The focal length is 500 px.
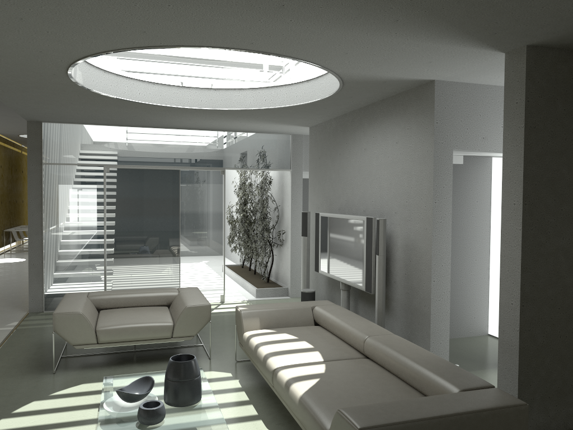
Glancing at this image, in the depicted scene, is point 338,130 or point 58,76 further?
point 338,130

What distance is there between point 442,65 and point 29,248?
599cm

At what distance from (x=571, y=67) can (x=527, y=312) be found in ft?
5.69

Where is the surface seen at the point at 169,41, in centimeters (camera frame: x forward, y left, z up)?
(333, 78, 116)

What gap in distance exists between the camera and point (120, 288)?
7.36 metres

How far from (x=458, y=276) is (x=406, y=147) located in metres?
1.32

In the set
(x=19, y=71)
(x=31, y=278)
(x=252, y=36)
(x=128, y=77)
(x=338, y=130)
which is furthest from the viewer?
(x=31, y=278)

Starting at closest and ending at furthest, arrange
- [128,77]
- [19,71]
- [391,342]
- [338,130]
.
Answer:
1. [391,342]
2. [19,71]
3. [128,77]
4. [338,130]

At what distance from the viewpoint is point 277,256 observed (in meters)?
8.90

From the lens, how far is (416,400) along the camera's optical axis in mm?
2664

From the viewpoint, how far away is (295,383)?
3324 mm

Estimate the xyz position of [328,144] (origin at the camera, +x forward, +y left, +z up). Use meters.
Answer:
(6.66, -0.56, 0.95)

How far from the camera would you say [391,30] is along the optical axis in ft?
10.1

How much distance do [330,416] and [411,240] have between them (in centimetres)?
230

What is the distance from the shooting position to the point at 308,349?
13.3ft

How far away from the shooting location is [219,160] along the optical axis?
7.79m

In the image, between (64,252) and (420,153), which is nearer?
(420,153)

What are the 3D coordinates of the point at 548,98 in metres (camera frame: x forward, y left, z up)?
(3.42, -1.81, 0.80)

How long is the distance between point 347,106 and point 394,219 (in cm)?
149

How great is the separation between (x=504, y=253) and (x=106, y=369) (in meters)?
3.70

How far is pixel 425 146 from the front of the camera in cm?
449

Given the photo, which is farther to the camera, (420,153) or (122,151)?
(122,151)

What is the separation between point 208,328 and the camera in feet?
20.5
